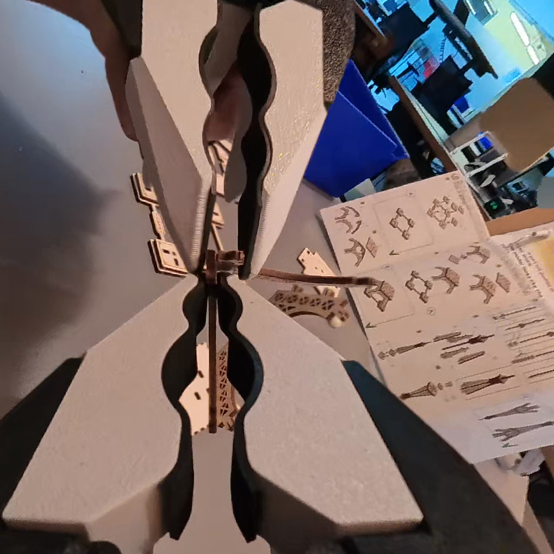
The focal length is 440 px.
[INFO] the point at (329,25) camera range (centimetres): 16.8
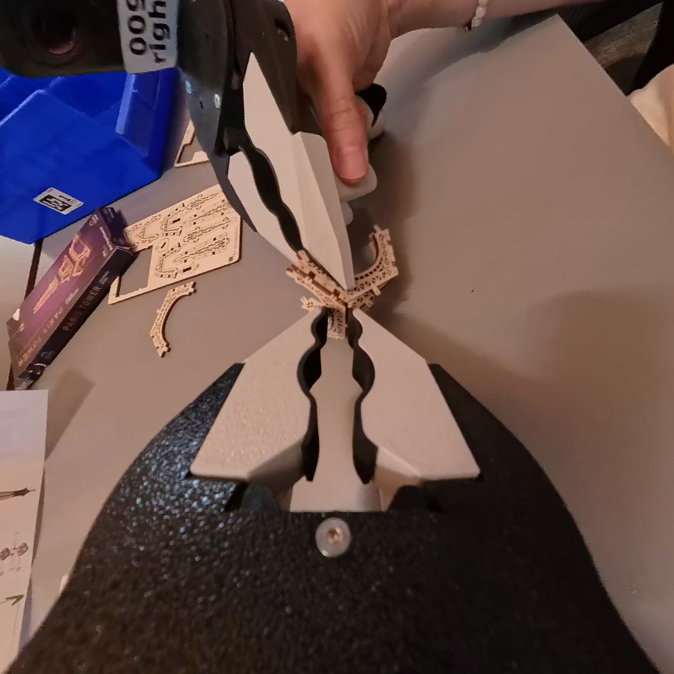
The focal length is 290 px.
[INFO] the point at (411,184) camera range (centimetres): 19.3
